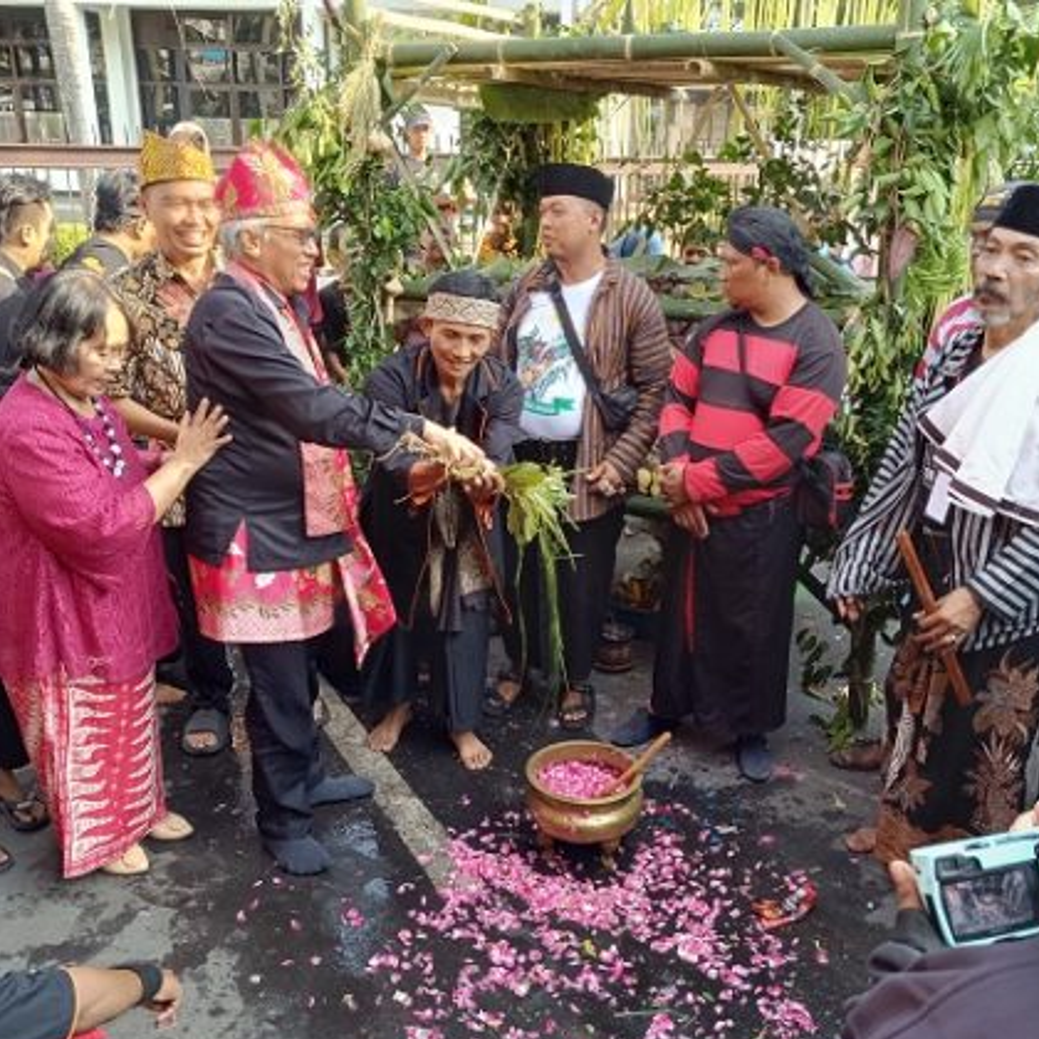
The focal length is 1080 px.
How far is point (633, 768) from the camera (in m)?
3.598
